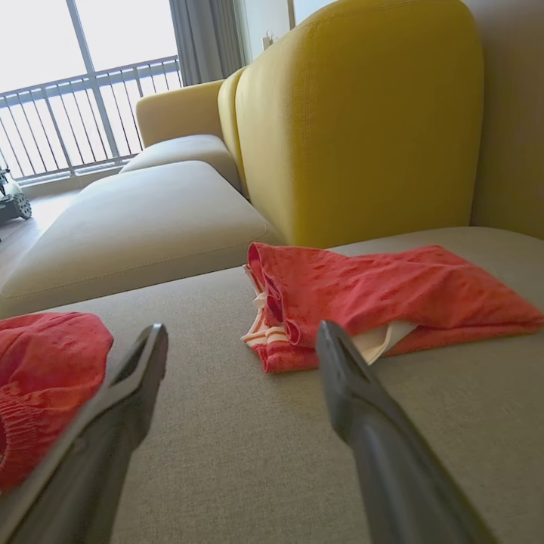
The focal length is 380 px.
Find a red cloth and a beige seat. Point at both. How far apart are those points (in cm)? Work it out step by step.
Red cloth: pixel (418, 285), depth ≈ 30.5 cm
Beige seat: pixel (160, 225), depth ≈ 80.2 cm
Offset in the image plane ≈ 32.6 cm
Depth offset = 80.2 - 30.5 = 49.7 cm
Straight-line distance = √(offset in the image plane² + depth offset²) = √(32.6² + 49.7²) = 59.4 cm
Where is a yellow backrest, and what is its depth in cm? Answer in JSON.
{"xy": [361, 91], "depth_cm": 55.7}
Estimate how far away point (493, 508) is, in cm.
18.4
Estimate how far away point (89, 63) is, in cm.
347.1
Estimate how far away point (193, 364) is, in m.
0.311
